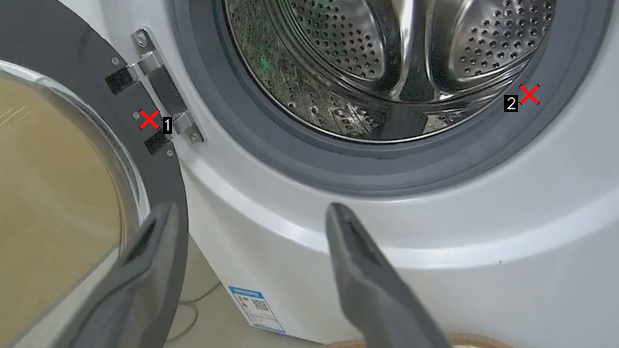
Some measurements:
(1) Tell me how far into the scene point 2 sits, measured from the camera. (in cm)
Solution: 28.6
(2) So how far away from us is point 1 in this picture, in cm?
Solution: 38.4
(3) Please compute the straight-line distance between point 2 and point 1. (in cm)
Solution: 33.6
